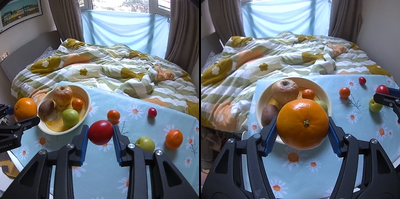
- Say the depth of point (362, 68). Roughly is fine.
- The depth is 60 cm.
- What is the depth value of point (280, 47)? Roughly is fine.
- The depth is 76 cm.
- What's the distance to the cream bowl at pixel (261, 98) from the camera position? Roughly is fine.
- The cream bowl at pixel (261, 98) sits about 25 cm away.
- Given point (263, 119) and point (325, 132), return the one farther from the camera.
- Farther: point (263, 119)
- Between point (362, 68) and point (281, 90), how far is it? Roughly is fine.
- Approximately 70 cm.
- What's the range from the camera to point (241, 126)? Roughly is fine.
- Around 45 cm.
